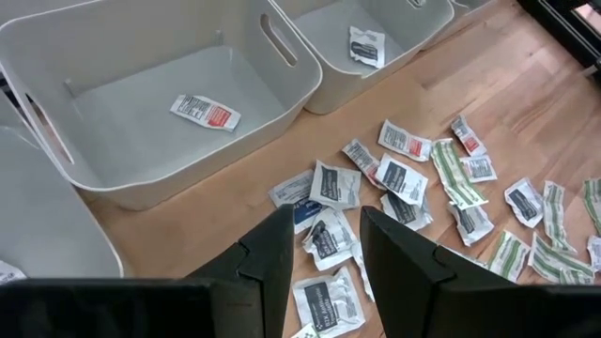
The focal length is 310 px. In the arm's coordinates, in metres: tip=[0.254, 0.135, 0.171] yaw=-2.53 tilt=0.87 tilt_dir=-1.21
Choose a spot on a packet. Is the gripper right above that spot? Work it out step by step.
Packet: at (329, 305)
Spot straight below the gripper: (258, 285)
Offset right in the image: about 0.061 m
Offset up in the image: about -0.014 m
Image right, in the arm's axes = (cos(yaw), sin(yaw)) = (cos(-2.53), sin(-2.53)) = (-0.819, -0.574)
Image up, in the arm's axes = (-sin(yaw), cos(yaw)) = (0.574, -0.819)
Move = offset right * image right + offset up * image up = 0.061 * (-0.819, -0.574) + (-0.014) * (0.574, -0.819) = (-0.058, -0.024) m
New position = tip + move = (0.254, 0.135) + (-0.058, -0.024) = (0.196, 0.111) m
Length of the move = sqrt((-0.058)^2 + (-0.024)^2) = 0.063 m
Lined up (within 0.02 m)? 0.063 >= 0.02, so no
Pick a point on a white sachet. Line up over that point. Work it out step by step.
White sachet: at (336, 181)
Spot straight below the gripper: (258, 285)
Offset right in the image: about 0.069 m
Offset up in the image: about 0.099 m
Image right, in the arm's axes = (cos(yaw), sin(yaw)) = (cos(-2.53), sin(-2.53)) = (-0.819, -0.574)
Image up, in the arm's axes = (-sin(yaw), cos(yaw)) = (0.574, -0.819)
Move = offset right * image right + offset up * image up = 0.069 * (-0.819, -0.574) + 0.099 * (0.574, -0.819) = (0.000, -0.121) m
New position = tip + move = (0.254, 0.135) + (0.000, -0.121) = (0.254, 0.014) m
Length of the move = sqrt(0.000^2 + (-0.121)^2) = 0.121 m
Lined up already (within 0.02 m)? 0.121 >= 0.02, so no
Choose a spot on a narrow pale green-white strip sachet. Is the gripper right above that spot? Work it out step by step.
Narrow pale green-white strip sachet: at (462, 192)
Spot straight below the gripper: (258, 285)
Offset right in the image: about 0.219 m
Offset up in the image: about 0.104 m
Image right, in the arm's axes = (cos(yaw), sin(yaw)) = (cos(-2.53), sin(-2.53)) = (-0.819, -0.574)
Image up, in the arm's axes = (-sin(yaw), cos(yaw)) = (0.574, -0.819)
Move = offset right * image right + offset up * image up = 0.219 * (-0.819, -0.574) + 0.104 * (0.574, -0.819) = (-0.120, -0.211) m
New position = tip + move = (0.254, 0.135) + (-0.120, -0.211) = (0.134, -0.076) m
Length of the move = sqrt((-0.120)^2 + (-0.211)^2) = 0.243 m
Lined up (within 0.02 m)? 0.243 >= 0.02, so no
